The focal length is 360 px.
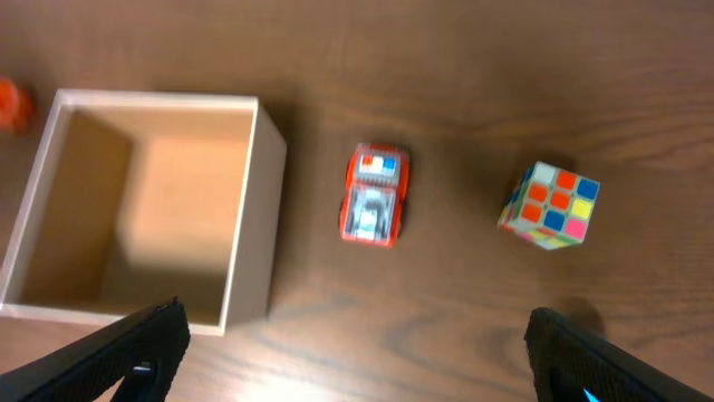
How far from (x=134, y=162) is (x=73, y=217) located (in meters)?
0.10

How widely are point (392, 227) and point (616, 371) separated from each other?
0.804 ft

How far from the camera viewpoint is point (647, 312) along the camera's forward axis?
1.099 feet

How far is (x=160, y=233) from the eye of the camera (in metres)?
0.39

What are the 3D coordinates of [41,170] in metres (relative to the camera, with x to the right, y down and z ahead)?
(-0.261, -0.024, 0.300)

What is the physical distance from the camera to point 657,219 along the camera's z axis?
1.159 feet

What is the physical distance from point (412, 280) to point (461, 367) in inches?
3.57

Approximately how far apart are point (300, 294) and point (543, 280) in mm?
238

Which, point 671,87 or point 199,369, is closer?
point 199,369

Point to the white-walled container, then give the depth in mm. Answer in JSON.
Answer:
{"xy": [256, 223], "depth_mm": 320}

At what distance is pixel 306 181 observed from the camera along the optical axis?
39.0 cm

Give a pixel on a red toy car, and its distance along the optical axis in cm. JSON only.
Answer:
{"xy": [374, 192], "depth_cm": 31.0}

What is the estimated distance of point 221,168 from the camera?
1.298 feet

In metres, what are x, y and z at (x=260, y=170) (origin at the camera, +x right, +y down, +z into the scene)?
(-0.083, -0.026, 0.321)

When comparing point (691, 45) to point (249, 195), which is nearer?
point (249, 195)

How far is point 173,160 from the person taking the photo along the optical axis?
0.40 metres

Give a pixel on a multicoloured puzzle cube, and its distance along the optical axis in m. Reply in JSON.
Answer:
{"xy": [549, 206], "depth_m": 0.309}

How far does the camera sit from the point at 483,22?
16.46 inches

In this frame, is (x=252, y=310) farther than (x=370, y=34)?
No

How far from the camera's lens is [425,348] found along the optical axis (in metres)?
0.34
